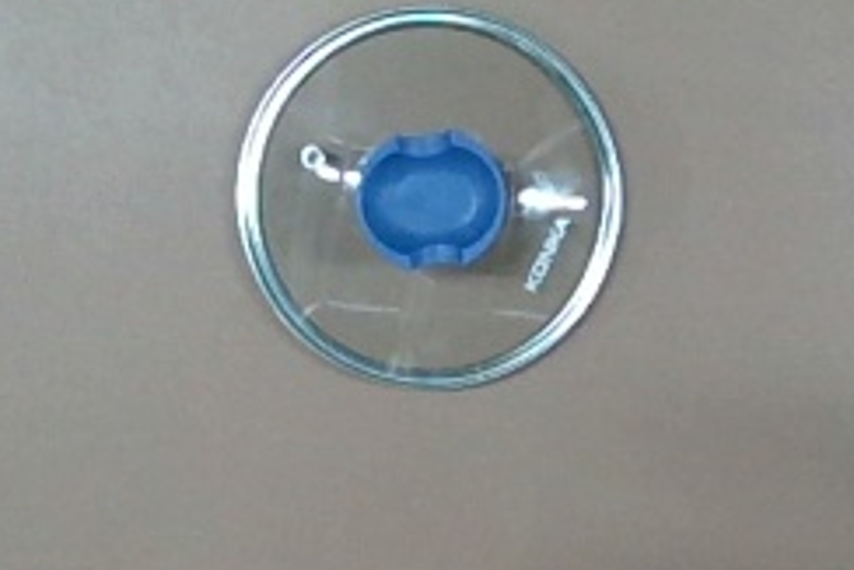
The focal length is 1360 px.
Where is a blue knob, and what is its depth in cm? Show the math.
Location: (432, 190)
Edge pixels: (357, 205), (507, 193)
Size in pixels = √((507 - 357)² + (205 - 193)²) = 150 px
True size ≈ 6.3 cm
Depth = focal length · true size / size in pixels = 1360 · 6.3 / 150 = 57.1 cm
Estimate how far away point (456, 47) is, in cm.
61.2
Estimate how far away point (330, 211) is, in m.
0.615
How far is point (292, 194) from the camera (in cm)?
61.4
